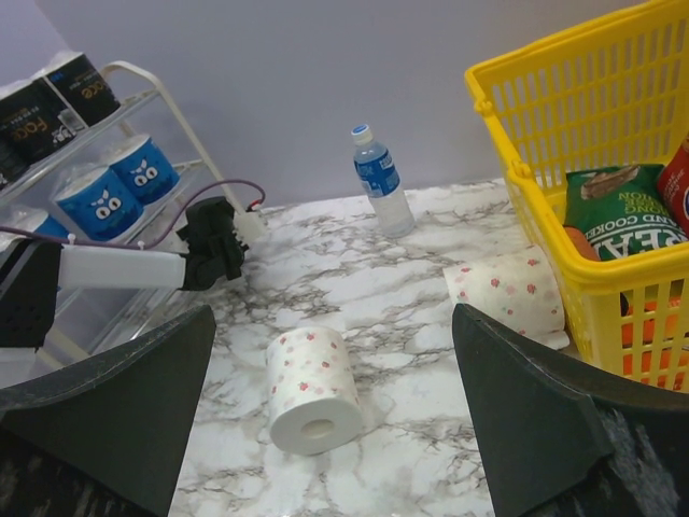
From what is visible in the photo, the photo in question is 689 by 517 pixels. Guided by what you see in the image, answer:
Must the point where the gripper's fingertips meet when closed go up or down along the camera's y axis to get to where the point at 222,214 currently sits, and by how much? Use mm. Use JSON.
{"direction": "up", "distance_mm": 97}

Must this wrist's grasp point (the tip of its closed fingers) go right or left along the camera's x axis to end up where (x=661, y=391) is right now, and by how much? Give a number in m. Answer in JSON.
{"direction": "right", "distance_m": 0.062}

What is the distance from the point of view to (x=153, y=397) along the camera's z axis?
104mm

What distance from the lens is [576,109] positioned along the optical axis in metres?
0.617

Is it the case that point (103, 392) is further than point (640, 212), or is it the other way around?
point (640, 212)

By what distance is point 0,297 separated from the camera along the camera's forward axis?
47.1 centimetres

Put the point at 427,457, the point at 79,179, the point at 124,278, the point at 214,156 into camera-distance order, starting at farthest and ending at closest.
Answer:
the point at 214,156
the point at 79,179
the point at 124,278
the point at 427,457

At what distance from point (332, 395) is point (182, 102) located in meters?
0.759

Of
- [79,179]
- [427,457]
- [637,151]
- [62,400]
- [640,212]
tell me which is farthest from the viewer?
[79,179]

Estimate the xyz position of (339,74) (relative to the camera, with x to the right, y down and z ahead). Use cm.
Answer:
(-1.4, -33.8, 76.6)

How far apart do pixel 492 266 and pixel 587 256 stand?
108 mm

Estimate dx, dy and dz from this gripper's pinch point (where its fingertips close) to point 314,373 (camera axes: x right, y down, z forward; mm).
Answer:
(-31, 109, 336)

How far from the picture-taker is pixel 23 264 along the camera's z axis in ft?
1.599

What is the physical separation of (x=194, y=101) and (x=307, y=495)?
801mm

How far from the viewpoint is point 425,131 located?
78.9 cm

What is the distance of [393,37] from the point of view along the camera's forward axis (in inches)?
27.18

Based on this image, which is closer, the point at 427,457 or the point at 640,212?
the point at 427,457

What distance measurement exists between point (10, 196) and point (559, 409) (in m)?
0.781

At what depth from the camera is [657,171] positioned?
0.564 metres

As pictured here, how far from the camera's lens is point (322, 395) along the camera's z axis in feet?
1.509

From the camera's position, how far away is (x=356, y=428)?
0.498 metres

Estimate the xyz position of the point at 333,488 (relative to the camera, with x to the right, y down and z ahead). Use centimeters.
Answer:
(-1.6, 26.0, 48.0)

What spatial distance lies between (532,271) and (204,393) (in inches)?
20.27

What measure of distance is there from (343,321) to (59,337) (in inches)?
17.12

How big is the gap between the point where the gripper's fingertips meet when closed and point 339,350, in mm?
395

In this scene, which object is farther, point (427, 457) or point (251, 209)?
point (251, 209)

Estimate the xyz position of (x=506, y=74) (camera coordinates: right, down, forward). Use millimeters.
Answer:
(225, -263, 593)
